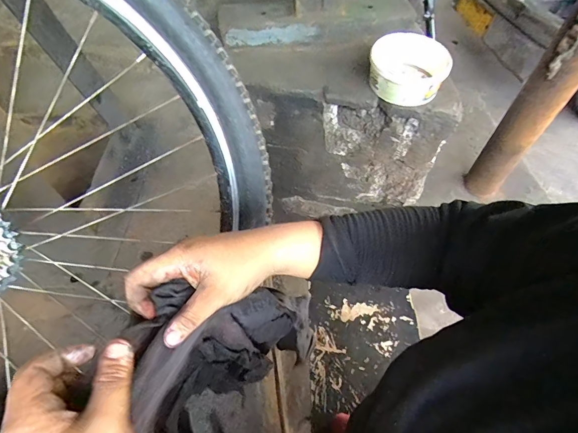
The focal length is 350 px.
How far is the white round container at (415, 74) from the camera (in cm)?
89.3
